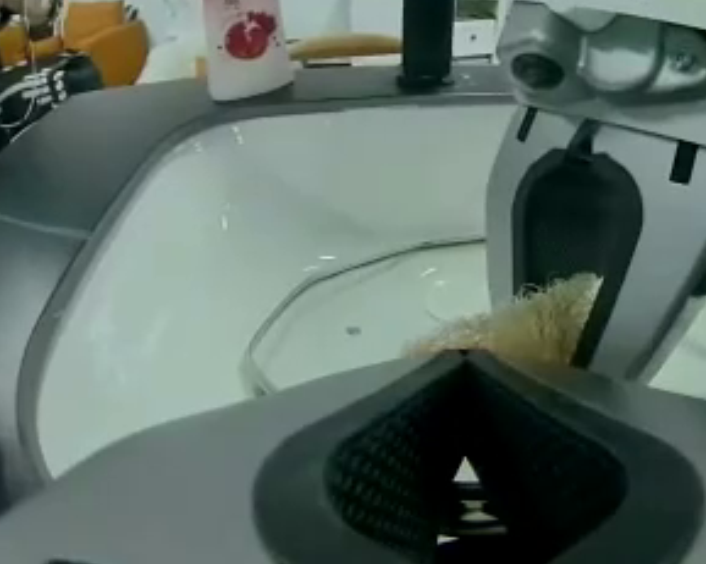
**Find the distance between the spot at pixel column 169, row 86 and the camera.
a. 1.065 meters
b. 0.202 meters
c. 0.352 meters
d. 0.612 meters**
c

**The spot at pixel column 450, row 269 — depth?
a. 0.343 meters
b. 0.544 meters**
a

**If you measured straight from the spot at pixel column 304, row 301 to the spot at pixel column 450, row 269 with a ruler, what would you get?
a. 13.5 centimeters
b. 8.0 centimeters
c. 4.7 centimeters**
a

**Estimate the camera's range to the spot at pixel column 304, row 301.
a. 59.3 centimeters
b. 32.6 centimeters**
b

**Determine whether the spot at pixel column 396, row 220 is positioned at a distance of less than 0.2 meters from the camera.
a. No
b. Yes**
a

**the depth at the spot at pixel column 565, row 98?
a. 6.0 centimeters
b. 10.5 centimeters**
b

